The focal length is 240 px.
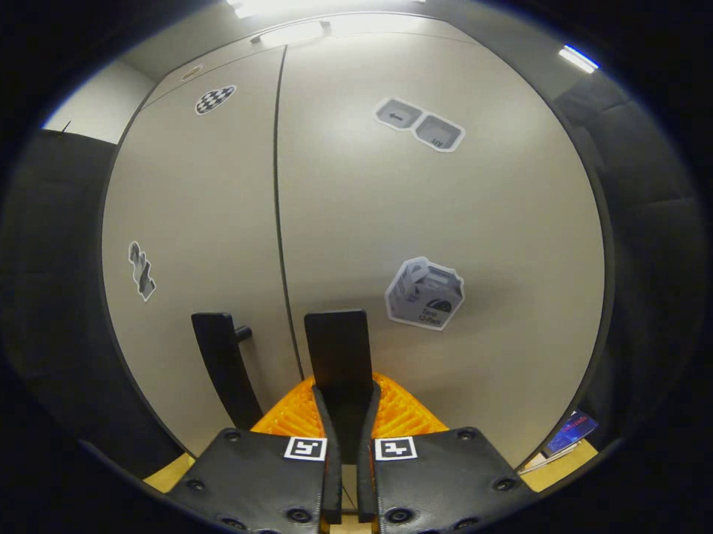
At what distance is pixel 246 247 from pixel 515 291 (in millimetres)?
182

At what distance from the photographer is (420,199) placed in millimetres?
137

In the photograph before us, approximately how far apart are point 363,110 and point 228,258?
15.5cm

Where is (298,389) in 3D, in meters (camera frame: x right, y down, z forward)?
(-0.030, 0.073, 0.107)

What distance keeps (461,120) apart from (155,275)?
28.8 centimetres

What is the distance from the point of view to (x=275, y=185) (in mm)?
145

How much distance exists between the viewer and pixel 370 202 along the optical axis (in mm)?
140

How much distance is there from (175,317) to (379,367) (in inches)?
6.72

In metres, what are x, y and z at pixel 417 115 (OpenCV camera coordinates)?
(0.045, -0.124, 0.134)

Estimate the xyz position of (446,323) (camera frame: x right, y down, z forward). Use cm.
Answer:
(5.7, 4.0, 13.7)

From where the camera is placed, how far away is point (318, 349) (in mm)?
108

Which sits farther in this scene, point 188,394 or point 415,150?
point 188,394

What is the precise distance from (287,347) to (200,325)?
0.061 meters

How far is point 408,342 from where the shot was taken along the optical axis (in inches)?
5.52

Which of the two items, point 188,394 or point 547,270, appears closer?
point 547,270

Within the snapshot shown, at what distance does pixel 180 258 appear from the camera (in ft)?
0.502

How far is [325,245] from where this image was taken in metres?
0.143

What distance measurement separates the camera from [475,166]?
0.132 metres

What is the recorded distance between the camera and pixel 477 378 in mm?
135

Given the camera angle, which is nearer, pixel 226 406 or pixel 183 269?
pixel 226 406

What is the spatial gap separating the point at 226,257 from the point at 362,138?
0.434ft
